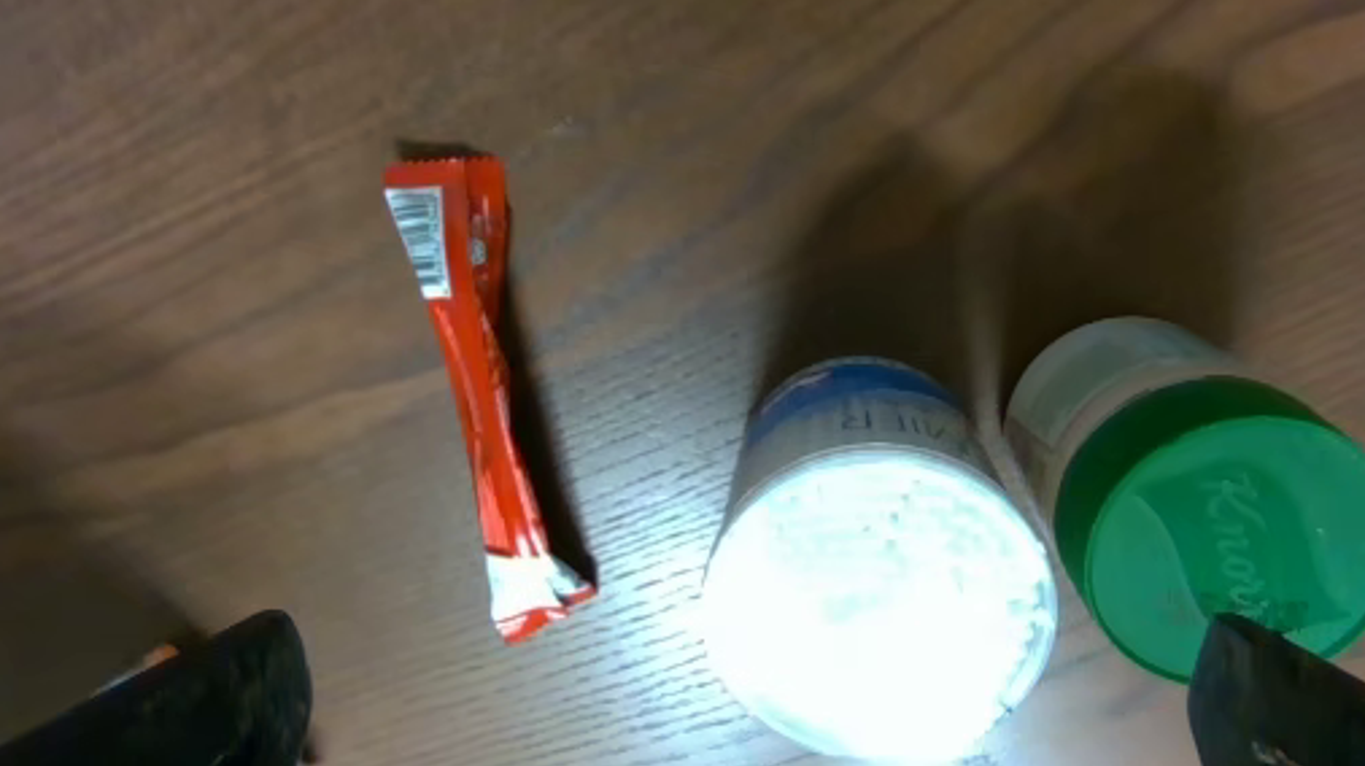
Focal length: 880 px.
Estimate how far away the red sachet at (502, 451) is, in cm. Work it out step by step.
True size ≈ 14.9 cm
Endpoints: (439, 160), (541, 627)
Size in pixels = √((541 - 439)² + (627 - 160)²) = 478 px
Distance from the camera = focal length × true size / size in pixels = 880 × 14.9 / 478 = 27.4 cm
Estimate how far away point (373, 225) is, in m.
0.27
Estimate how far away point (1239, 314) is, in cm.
25.2
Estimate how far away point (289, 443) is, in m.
0.29
